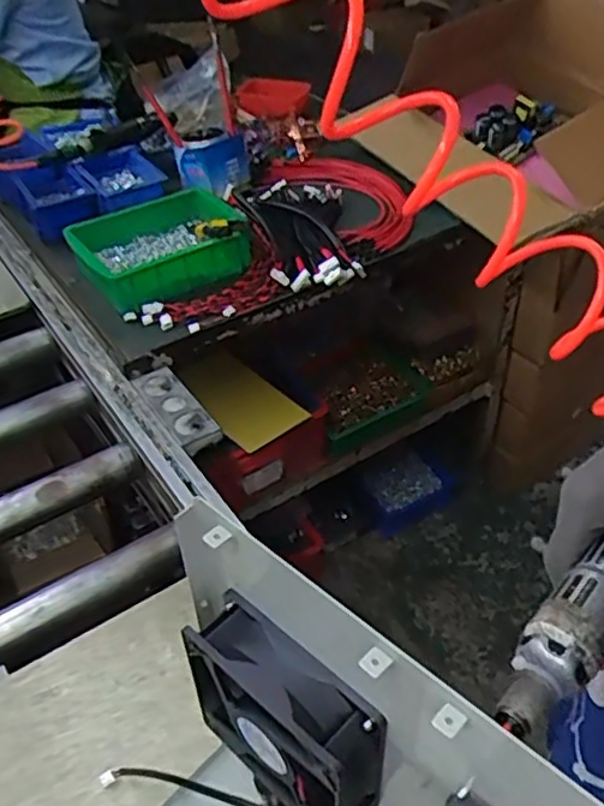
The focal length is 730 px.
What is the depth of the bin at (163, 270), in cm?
113.8
